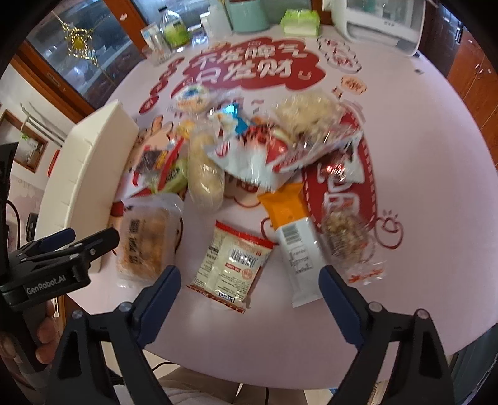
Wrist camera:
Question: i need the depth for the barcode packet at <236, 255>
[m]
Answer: Around 0.19 m

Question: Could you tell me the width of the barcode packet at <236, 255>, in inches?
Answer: Around 2 in

